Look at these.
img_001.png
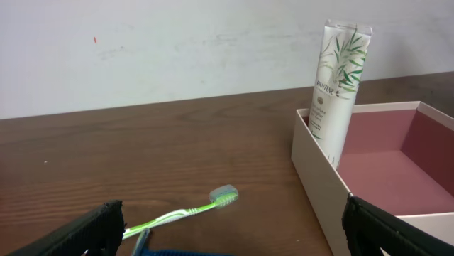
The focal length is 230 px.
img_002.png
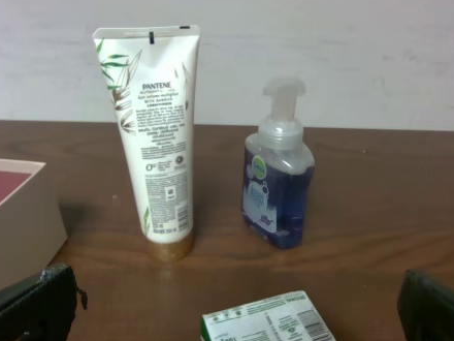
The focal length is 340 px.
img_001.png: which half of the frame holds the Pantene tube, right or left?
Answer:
Right.
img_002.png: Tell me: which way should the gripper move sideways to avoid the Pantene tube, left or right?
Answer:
Right.
